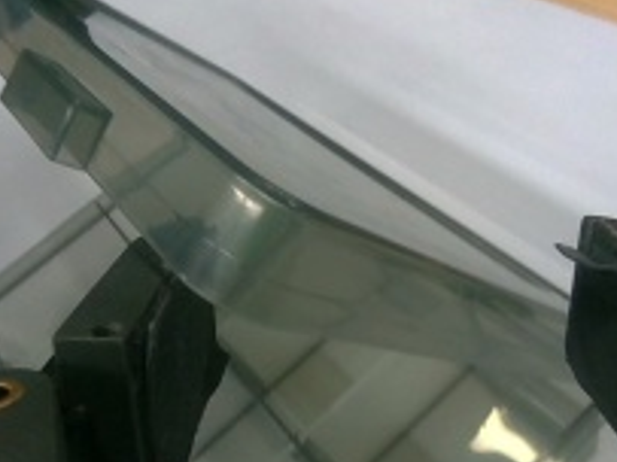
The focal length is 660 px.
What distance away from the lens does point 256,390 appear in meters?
0.234

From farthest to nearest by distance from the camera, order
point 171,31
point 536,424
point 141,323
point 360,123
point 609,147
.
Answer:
1. point 171,31
2. point 360,123
3. point 609,147
4. point 536,424
5. point 141,323

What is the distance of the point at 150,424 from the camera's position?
0.242ft

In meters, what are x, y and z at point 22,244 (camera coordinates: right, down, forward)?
(-0.143, 0.008, 0.340)

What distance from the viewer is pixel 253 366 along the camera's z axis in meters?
0.241

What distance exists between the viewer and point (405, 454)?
20.2 centimetres

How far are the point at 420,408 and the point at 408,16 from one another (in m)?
0.219

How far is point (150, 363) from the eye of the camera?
0.246ft

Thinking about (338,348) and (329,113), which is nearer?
(338,348)

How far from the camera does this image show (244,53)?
1.243ft

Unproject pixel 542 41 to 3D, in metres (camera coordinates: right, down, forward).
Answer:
(0.107, -0.086, 0.301)

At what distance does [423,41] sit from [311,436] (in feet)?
0.731

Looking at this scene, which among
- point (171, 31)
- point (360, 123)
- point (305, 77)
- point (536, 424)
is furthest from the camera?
point (171, 31)

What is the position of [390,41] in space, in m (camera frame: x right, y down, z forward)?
(0.042, -0.095, 0.340)

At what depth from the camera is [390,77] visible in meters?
0.322

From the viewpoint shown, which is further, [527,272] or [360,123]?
[360,123]

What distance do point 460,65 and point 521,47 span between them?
2.8 cm

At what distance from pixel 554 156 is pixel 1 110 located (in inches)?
13.44

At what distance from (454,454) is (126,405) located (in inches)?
5.88

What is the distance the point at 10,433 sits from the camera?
65 millimetres

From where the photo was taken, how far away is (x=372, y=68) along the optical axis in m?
0.332

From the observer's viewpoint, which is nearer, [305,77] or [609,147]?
[609,147]

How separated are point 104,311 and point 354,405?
0.381 ft
